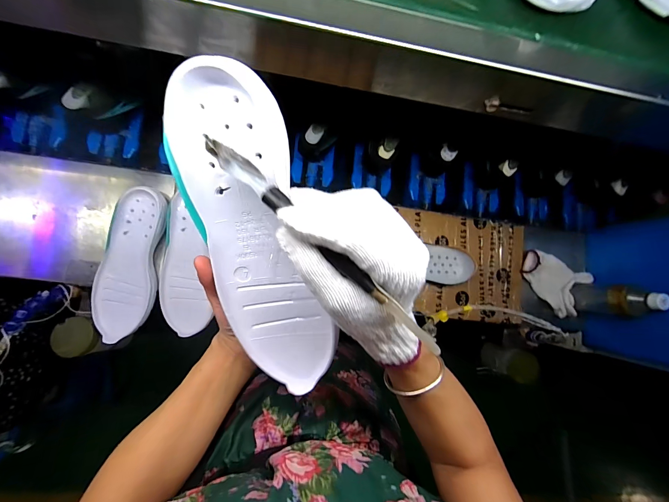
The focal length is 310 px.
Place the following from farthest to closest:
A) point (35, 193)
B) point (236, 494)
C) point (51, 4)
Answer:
point (51, 4) → point (35, 193) → point (236, 494)

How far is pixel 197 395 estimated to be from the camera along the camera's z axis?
313mm

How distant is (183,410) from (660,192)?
882 mm

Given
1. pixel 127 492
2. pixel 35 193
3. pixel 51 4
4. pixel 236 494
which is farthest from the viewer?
pixel 51 4

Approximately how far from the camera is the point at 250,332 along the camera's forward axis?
11.79 inches

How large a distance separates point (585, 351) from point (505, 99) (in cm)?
59.3

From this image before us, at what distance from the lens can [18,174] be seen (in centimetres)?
57.9

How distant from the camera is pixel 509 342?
2.402 ft

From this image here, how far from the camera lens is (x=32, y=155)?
59.1 cm

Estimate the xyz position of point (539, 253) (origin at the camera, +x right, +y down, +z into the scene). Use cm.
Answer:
(44.6, 0.5, 66.9)

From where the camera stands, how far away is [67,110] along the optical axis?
53.6 cm

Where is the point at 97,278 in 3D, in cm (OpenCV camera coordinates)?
(-42.3, 4.9, 54.8)

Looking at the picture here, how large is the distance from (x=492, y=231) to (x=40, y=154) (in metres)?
0.946

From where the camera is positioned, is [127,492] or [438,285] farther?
[438,285]

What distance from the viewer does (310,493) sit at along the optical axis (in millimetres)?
213

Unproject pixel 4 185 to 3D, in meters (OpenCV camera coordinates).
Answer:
(-0.617, -0.123, 0.574)

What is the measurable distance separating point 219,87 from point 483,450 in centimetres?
40.7

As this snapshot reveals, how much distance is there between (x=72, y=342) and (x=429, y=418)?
61.5 cm

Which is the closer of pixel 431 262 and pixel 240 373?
pixel 240 373

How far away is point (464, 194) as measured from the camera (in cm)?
73.8

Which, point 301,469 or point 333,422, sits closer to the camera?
point 301,469

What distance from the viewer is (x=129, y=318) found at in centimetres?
55.0

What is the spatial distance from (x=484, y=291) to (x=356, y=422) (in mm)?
456
